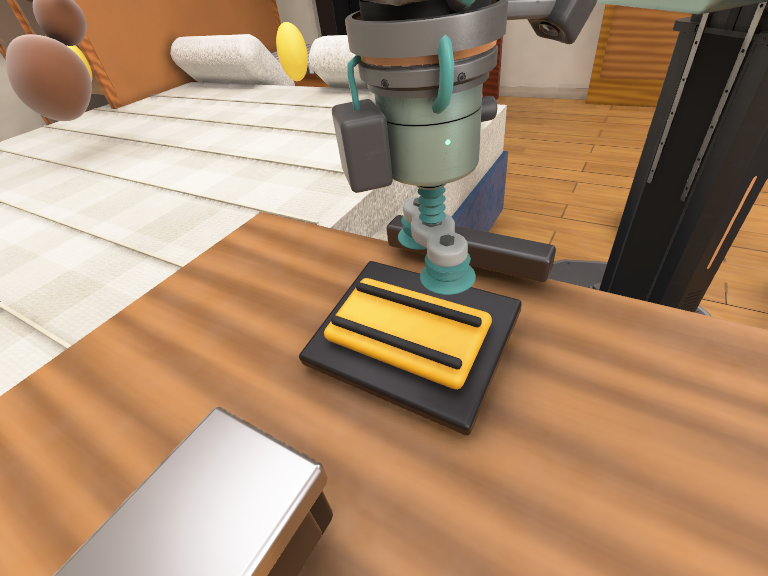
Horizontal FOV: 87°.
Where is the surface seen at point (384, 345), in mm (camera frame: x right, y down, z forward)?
(0, 47, 328)

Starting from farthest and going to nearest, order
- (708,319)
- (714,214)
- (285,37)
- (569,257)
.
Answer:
1. (569,257)
2. (285,37)
3. (714,214)
4. (708,319)

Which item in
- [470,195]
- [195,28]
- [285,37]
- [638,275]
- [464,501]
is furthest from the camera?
[195,28]

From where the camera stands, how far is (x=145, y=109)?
1.732 meters

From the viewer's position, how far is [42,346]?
641mm

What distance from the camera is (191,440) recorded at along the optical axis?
6.41 inches

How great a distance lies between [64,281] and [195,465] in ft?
2.729

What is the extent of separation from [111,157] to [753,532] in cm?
163.3

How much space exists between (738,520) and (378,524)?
217mm

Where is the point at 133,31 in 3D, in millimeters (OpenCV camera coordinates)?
(-1109, -1135, 1781)

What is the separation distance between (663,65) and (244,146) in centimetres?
289.5

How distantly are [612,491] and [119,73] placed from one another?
2.277 metres

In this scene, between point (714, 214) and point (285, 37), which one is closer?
point (714, 214)

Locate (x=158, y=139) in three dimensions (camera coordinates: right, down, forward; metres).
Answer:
(-0.780, -0.514, 1.392)

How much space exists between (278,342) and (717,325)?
1.306 ft

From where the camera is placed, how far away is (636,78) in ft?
9.149

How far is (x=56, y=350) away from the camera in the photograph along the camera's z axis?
63.0cm

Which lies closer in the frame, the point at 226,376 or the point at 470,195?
the point at 226,376

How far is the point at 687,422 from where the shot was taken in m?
0.289

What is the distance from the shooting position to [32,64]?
1094 mm

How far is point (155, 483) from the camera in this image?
0.494 feet

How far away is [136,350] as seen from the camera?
409 millimetres

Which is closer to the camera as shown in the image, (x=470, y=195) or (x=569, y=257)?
(x=470, y=195)
